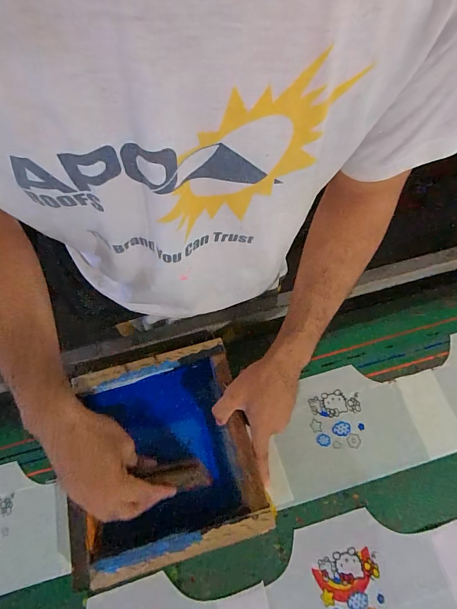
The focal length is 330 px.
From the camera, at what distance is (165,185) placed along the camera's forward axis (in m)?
0.245

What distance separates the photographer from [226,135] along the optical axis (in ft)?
0.737

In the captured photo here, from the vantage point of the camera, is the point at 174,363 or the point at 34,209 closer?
the point at 34,209

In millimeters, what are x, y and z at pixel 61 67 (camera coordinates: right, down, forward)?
(-88, -126, 173)

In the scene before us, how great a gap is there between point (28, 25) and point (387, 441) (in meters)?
0.545

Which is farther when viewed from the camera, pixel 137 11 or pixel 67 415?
pixel 67 415

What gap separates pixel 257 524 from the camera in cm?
39.7

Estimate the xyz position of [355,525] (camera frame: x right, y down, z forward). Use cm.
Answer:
(16.5, 28.7, 42.4)

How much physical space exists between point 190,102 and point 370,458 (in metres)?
0.473

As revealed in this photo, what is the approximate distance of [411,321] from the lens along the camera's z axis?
0.529 meters

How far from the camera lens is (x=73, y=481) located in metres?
0.332

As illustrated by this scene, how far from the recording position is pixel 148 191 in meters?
0.263

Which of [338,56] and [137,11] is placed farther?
[338,56]

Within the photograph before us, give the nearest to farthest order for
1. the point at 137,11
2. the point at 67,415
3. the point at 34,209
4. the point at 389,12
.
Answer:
the point at 137,11 → the point at 389,12 → the point at 34,209 → the point at 67,415

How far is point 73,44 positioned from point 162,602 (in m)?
0.553

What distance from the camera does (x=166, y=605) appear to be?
1.322 ft

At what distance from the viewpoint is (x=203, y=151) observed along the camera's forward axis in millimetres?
234

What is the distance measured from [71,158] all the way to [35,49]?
0.213 feet

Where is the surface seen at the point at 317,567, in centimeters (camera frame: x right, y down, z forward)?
(11.2, 32.8, 40.9)

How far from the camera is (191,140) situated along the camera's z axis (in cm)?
22.4

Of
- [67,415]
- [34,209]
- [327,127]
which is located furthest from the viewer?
[67,415]

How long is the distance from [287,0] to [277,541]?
20.81 inches
